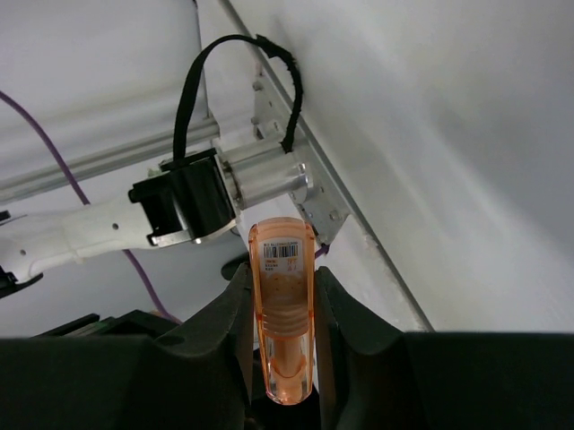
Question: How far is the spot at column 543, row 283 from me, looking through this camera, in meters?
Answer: Roughly 0.176 meters.

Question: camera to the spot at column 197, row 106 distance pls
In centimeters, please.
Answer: Around 69.6 centimeters.

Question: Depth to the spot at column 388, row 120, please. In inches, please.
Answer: Roughly 9.4 inches from the viewpoint.

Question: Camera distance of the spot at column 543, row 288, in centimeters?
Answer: Maybe 17.8 centimeters.

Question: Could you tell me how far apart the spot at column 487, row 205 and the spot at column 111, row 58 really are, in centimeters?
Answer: Best guess: 62.7 centimeters.

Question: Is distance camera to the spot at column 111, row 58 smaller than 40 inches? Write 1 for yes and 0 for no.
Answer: 1

